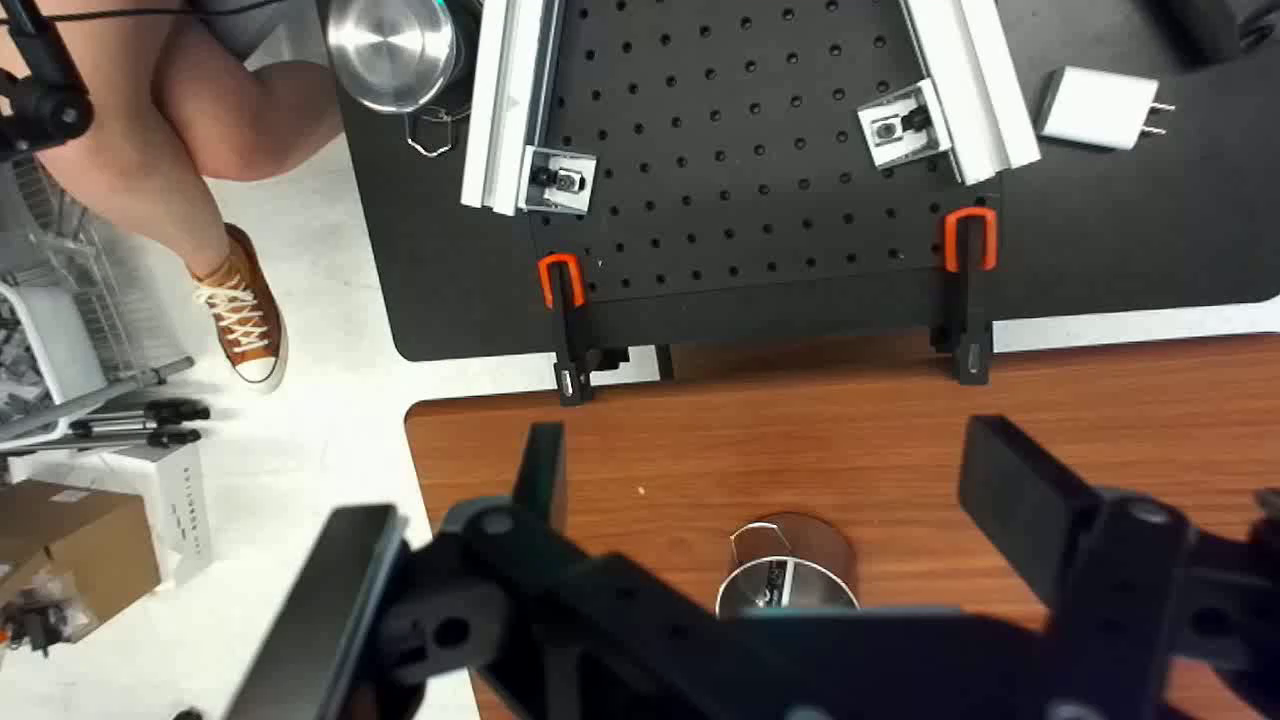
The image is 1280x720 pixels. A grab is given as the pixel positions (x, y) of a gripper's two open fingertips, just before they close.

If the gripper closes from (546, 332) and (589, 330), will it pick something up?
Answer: Yes

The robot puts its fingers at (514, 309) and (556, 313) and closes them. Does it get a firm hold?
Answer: No

